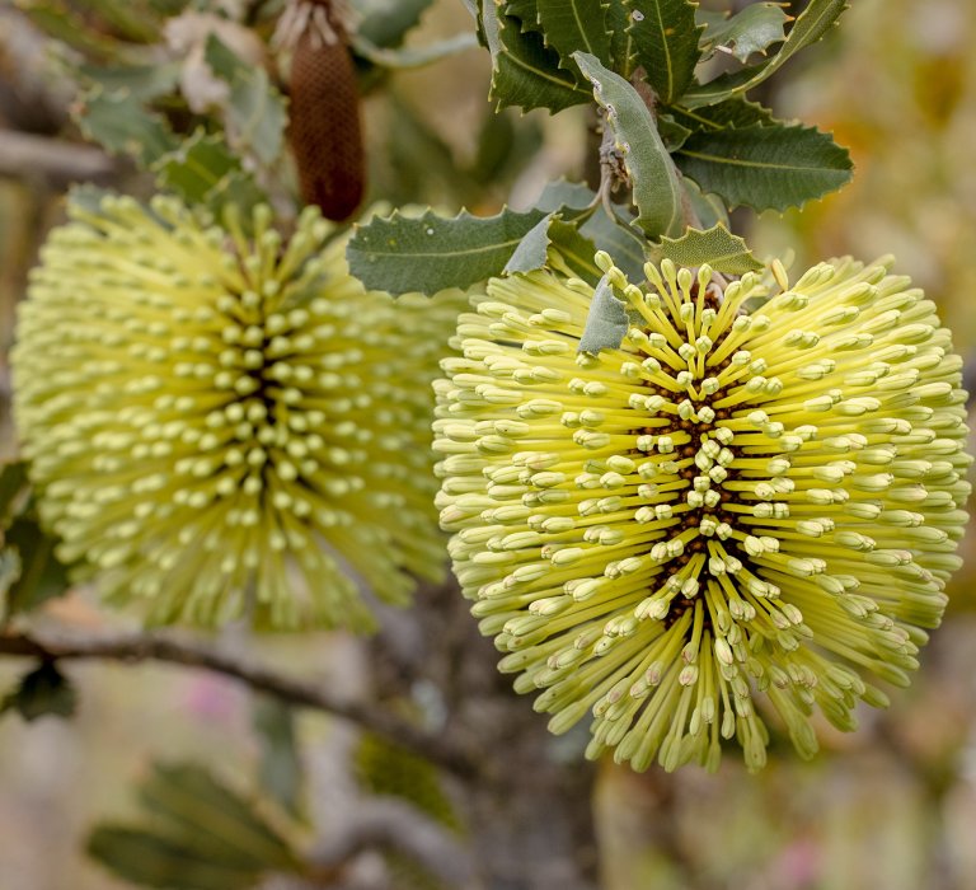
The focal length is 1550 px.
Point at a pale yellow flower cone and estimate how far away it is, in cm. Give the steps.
Pixel: (705, 499)
Opposite edges: (442, 521), (961, 479)
Size in the image = √((961 − 442)² + (521 − 479)²) = 521 px
Actual size ≈ 8.9 cm
Depth = focal length × actual size ÷ size in the image = 1550 × 8.9 ÷ 521 = 26.5 cm
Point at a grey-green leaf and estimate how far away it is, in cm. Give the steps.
Pixel: (435, 251)
Opposite edges: (351, 263), (544, 215)
Size in the image = √((544 − 351)² + (263 − 215)²) = 199 px
Actual size ≈ 3.6 cm
Depth = focal length × actual size ÷ size in the image = 1550 × 3.6 ÷ 199 = 28.0 cm
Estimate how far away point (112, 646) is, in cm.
39.1
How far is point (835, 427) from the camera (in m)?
0.258
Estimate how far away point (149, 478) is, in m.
0.320
